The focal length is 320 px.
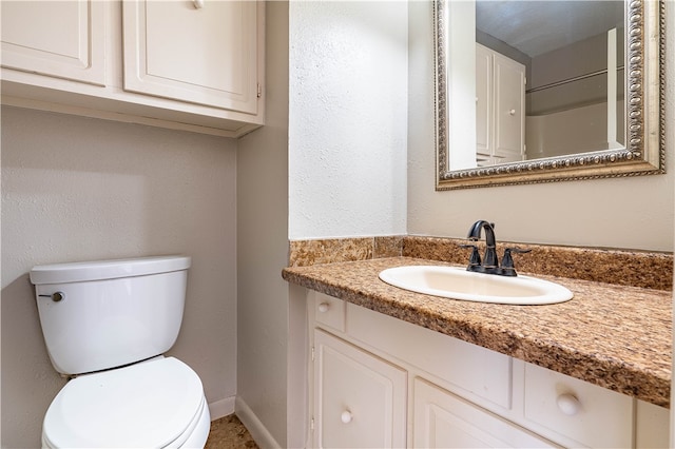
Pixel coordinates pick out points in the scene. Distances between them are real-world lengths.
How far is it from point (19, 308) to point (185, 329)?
0.55m

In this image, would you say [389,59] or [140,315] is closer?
[140,315]

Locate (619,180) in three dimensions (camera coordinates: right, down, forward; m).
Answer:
(0.75, -0.12, 0.86)

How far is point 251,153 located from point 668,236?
52.4 inches

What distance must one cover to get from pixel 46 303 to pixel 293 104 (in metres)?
0.99

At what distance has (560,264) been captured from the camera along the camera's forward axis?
928 mm

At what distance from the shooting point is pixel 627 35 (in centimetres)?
84

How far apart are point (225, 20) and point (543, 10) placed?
3.50 feet

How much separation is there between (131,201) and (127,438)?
87 cm

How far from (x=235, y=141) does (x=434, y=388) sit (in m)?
1.28

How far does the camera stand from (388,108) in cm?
135

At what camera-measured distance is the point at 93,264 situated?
109cm

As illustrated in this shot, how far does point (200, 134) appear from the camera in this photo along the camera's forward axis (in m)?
1.42

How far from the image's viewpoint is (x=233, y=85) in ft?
3.89

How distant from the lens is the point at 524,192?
1043mm

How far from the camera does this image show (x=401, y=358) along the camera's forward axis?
2.59ft

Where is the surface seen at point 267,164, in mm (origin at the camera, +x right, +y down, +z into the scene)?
(-266, -226, 1229)

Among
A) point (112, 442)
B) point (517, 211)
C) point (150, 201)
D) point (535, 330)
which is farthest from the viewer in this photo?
point (150, 201)

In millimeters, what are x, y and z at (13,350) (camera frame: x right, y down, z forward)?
(-1091, 424, 1090)

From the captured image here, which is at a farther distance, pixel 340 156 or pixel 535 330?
pixel 340 156

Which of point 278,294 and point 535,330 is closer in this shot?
point 535,330

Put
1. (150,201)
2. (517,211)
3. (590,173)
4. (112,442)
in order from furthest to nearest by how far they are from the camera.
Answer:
(150,201) → (517,211) → (590,173) → (112,442)

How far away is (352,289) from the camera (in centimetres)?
80
